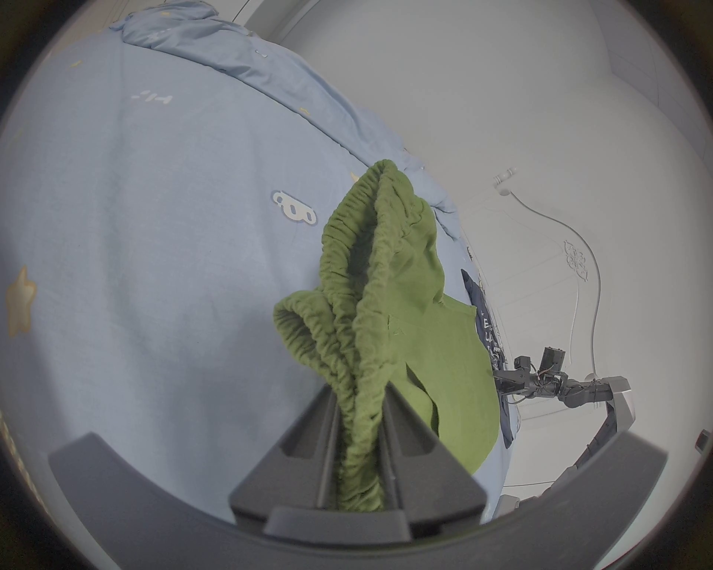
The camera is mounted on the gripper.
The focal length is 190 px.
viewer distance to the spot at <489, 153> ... 106 cm
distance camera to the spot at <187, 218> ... 10 cm
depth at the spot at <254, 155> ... 17 cm
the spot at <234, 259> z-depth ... 12 cm
